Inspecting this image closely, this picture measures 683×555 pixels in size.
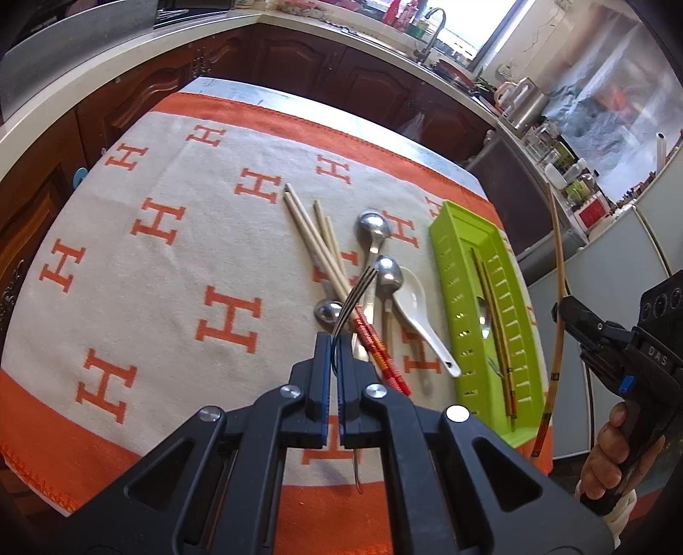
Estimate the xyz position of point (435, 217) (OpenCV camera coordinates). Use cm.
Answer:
(14.8, -7.6, 36.2)

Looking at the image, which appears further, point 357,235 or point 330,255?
point 357,235

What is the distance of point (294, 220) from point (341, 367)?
18.8cm

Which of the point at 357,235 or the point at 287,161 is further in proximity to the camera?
the point at 287,161

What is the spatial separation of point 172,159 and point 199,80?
27.4 centimetres

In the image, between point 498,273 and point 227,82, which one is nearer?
point 498,273

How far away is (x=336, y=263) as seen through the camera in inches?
9.42

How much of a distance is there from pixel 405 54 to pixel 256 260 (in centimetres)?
140.0

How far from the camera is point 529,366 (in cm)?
23.6

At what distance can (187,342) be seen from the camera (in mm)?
162

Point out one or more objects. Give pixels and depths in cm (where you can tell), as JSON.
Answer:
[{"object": "green tray", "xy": [445, 240], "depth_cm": 29.7}, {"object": "sink tap", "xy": [434, 40]}, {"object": "metal fork", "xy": [353, 294]}, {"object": "white ceramic spoon", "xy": [417, 307], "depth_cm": 25.2}]

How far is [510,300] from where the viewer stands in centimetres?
29.2

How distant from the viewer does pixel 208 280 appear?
0.192 m

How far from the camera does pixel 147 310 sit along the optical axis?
159mm

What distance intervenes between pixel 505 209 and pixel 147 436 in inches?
42.88

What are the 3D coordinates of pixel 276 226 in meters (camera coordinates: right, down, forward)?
(-0.055, -0.040, 0.244)

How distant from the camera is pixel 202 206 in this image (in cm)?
22.3

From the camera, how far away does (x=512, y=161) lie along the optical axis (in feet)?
2.630
